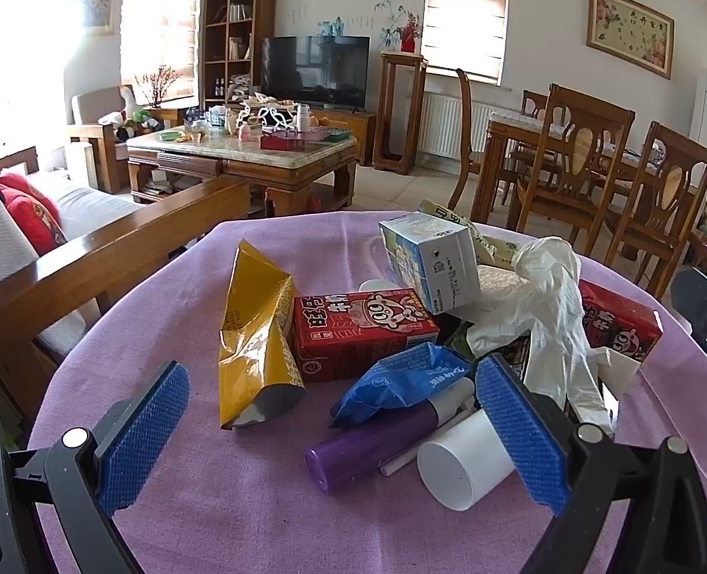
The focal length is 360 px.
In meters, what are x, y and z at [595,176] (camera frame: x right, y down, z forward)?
(1.151, -0.494, 1.365)

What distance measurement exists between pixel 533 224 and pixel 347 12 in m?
2.860

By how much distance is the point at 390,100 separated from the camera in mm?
3080

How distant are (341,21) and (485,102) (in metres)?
1.756

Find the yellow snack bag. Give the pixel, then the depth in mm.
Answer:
[254, 339], 204 mm

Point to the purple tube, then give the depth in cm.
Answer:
(370,447), 18.2 cm

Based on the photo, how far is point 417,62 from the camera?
269.4 cm

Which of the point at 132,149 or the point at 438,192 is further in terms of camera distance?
the point at 438,192

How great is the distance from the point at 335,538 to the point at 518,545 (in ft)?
0.309

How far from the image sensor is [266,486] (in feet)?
0.545

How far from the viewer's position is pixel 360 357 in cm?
22.3

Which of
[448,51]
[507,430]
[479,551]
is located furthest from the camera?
[448,51]

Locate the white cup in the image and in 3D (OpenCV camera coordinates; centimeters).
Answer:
[464,461], at (5.3, 8.4, 15.4)

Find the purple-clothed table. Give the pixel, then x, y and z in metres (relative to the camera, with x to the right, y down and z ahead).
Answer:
(236, 531), at (-0.056, 0.123, 0.143)

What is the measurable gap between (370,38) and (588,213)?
2.884m

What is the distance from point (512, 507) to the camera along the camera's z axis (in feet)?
0.513

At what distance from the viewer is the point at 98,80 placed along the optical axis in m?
2.423

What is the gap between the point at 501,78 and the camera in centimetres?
285.0

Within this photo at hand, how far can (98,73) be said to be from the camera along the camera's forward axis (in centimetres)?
238.9

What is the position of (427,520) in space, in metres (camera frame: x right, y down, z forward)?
(0.039, 0.121, 0.155)

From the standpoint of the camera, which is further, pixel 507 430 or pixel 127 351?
pixel 127 351
